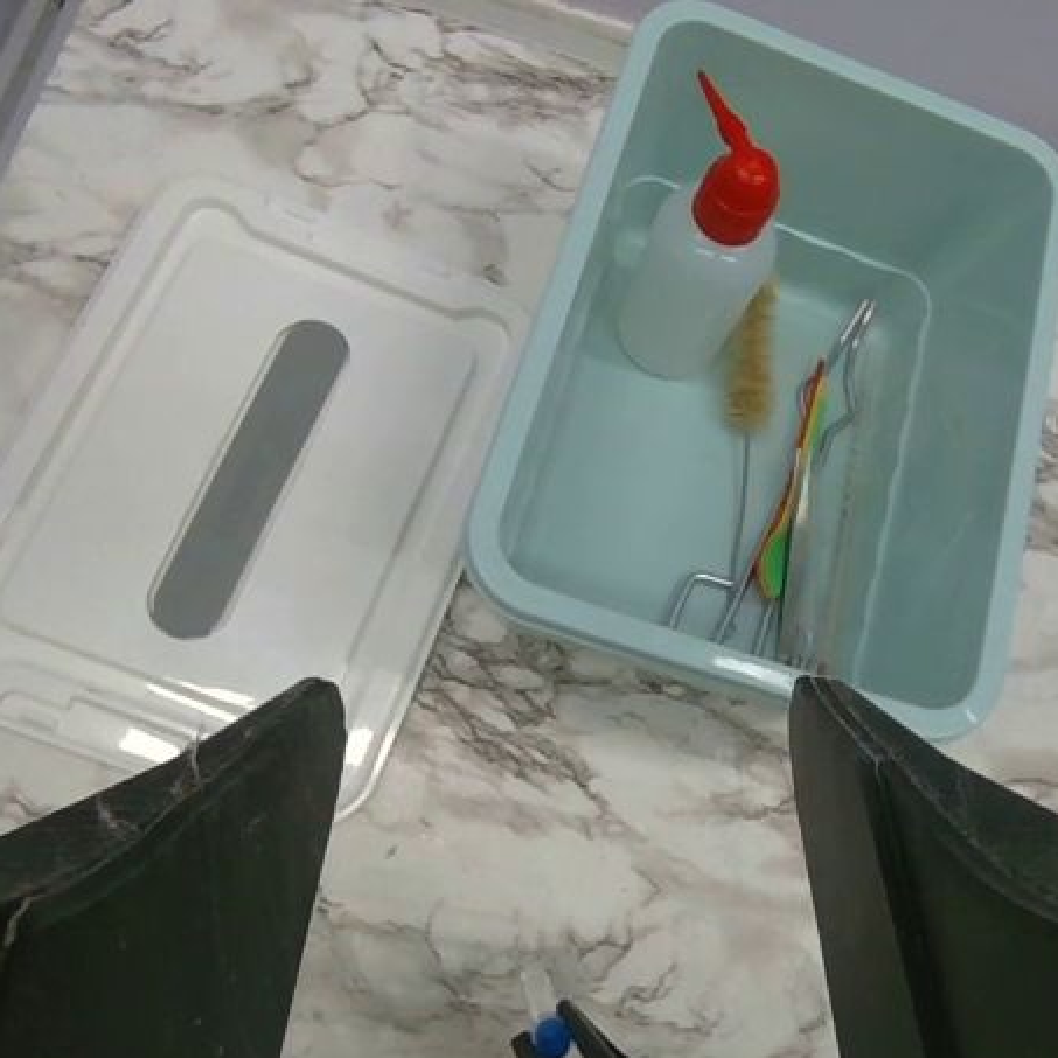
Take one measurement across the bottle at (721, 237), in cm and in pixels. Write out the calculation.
Physical span ~ 5.7 cm
Opposite edges: (656, 216), (773, 255)
Span in pixels = sqrt((773 - 656)**2 + (255 - 216)**2) = 123 px
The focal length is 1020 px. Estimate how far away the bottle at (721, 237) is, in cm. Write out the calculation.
Distance = focal length * physical span / span in pixels = 1020 * 5.7 / 123 = 47.3 cm
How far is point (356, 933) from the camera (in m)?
0.454
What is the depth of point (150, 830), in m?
0.088
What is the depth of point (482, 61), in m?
0.583
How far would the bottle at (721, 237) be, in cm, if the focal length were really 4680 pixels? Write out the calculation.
Distance = focal length * physical span / span in pixels = 4680 * 5.7 / 123 = 216.9 cm
